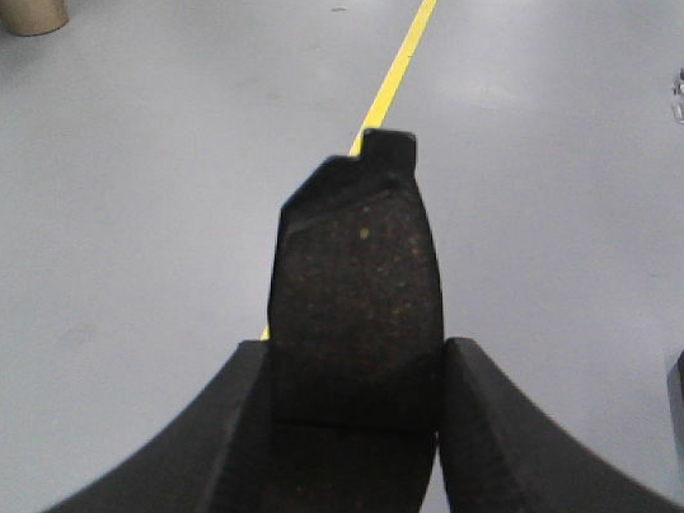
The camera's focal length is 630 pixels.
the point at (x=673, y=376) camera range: 129.1 cm
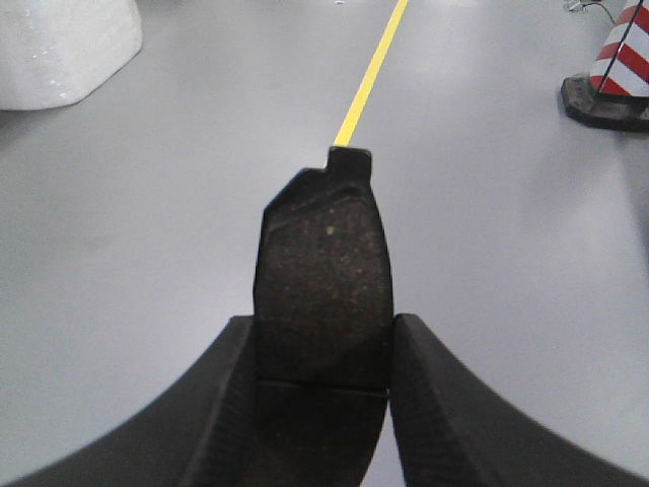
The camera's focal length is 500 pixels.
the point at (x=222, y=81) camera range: 229.0 cm
